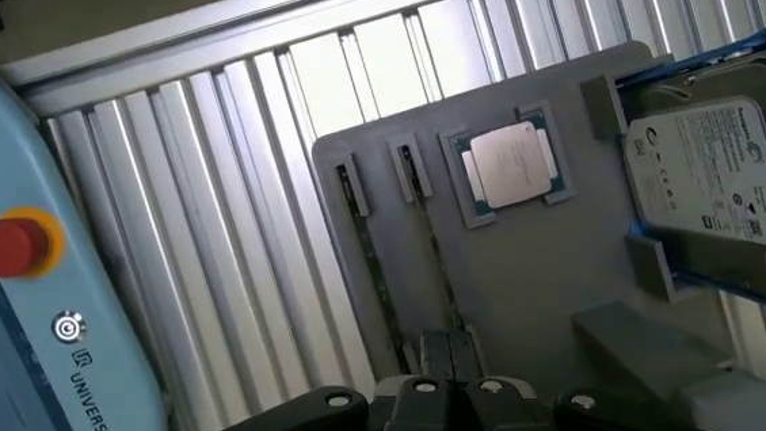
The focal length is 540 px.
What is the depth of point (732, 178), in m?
0.216
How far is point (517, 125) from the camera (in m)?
0.298
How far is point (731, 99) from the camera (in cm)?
20.3
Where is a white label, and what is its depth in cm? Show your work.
Location: (700, 161)
Edges: (688, 109), (716, 234)
Size in the image = sqrt((716 - 688)^2 + (234 - 109)^2) = 128 px
Physical size: about 5.8 cm
Distance = focal length * physical size / size in the image = 540 * 5.8 / 128 = 24.5 cm
